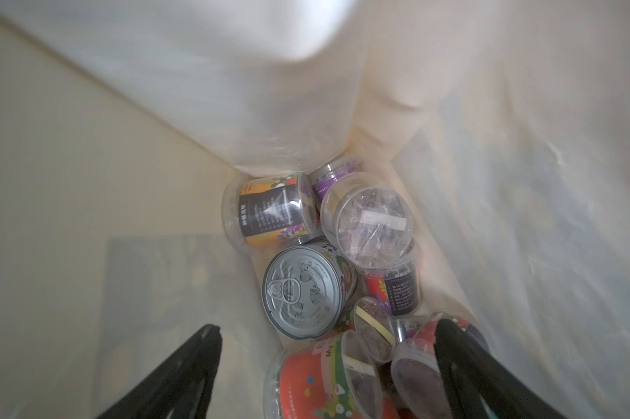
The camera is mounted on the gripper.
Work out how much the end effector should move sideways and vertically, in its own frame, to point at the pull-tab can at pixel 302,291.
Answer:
Left 2.5 centimetres / down 7.1 centimetres.
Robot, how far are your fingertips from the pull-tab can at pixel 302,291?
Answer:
11.8 centimetres.
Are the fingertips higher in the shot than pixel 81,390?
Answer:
Yes.
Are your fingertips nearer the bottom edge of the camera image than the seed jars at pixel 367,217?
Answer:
Yes.
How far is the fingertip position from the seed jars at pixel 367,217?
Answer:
11.2 centimetres.
